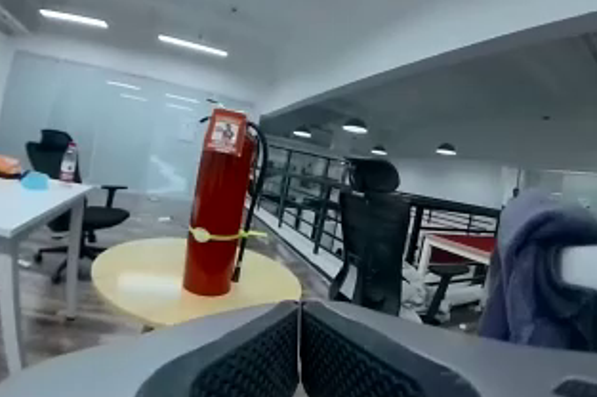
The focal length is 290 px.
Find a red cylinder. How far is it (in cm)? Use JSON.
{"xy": [226, 163], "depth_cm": 68.2}
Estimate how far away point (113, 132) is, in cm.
518.3
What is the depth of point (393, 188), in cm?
119.5
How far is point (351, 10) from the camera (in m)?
3.512
